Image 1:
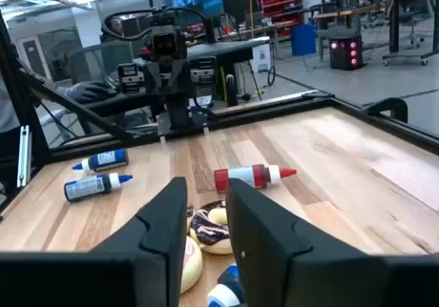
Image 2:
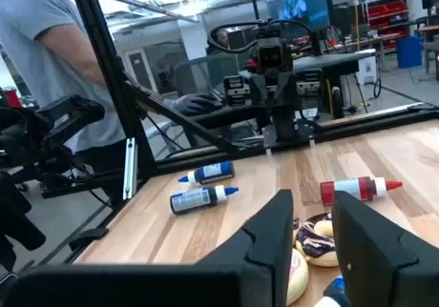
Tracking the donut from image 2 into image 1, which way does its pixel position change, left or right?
Left
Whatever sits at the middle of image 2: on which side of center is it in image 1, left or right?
Left
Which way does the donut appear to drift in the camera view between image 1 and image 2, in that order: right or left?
Right
